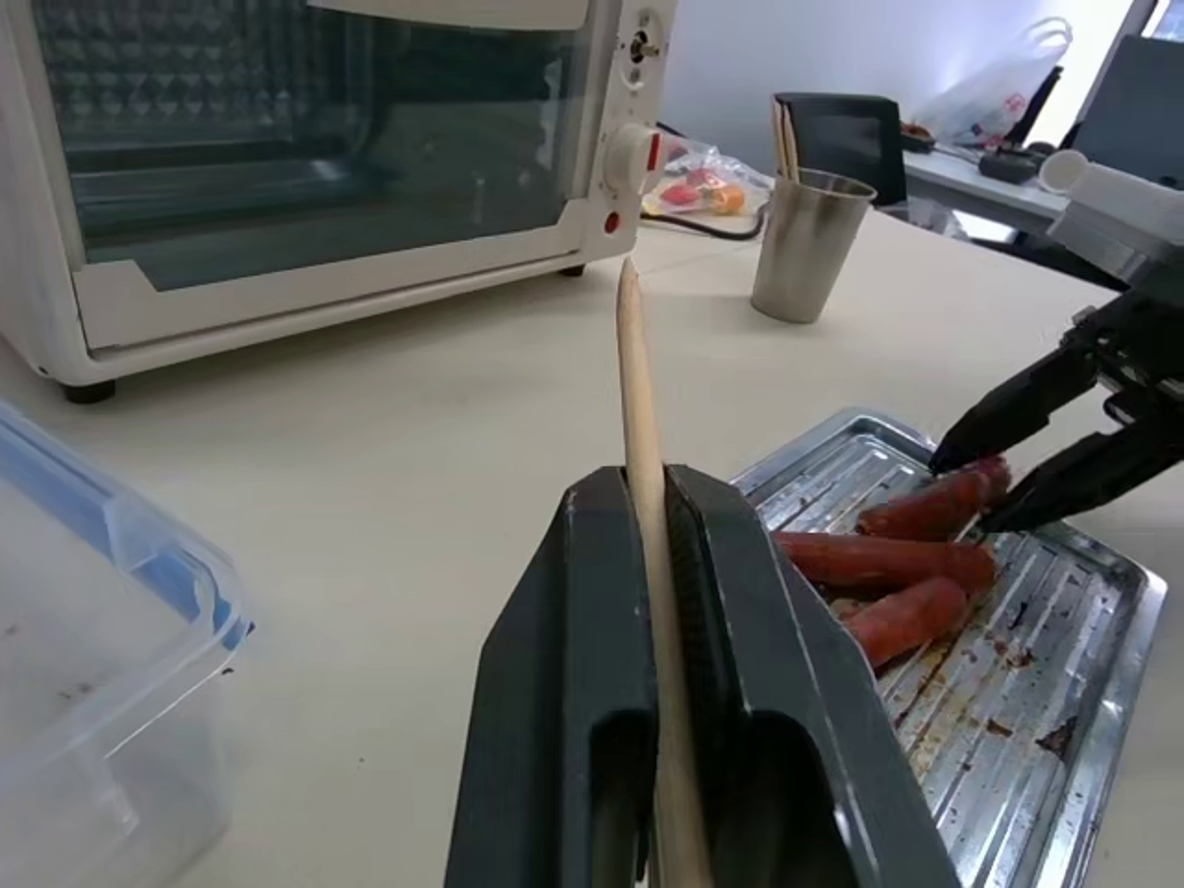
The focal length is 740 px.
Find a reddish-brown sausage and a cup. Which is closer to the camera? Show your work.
Reddish-brown sausage: pixel (844, 563), depth ≈ 25.8 cm
Cup: pixel (816, 211), depth ≈ 46.8 cm
Comparison: 25.8 < 46.8
Closer: reddish-brown sausage
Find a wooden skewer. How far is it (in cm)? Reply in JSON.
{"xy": [679, 840], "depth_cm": 6.5}
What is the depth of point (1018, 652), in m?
0.254
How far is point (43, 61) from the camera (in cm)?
23.5
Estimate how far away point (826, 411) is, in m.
0.397
